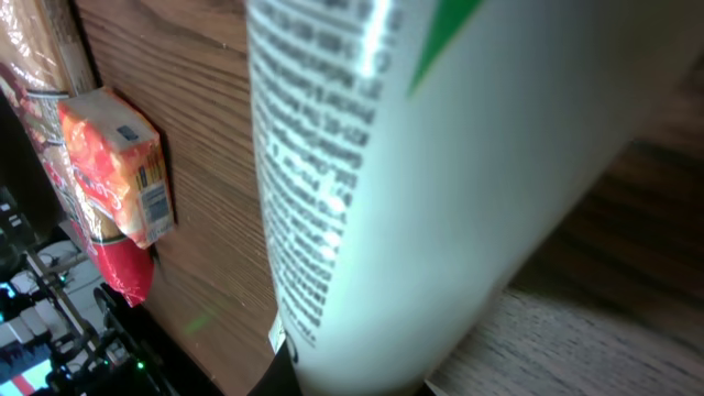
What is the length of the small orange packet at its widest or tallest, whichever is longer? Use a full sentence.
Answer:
The maximum extent of the small orange packet is roughly 88mm.
